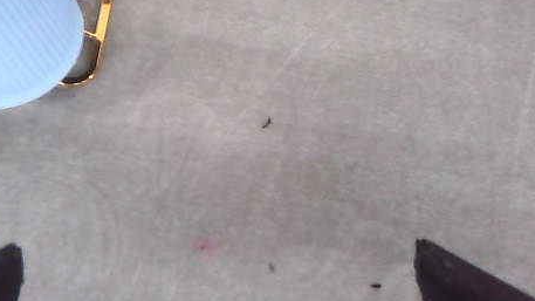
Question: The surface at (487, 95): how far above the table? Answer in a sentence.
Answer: It's 0.0 cm up.

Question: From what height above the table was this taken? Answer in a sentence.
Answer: It's 28.3 cm up.

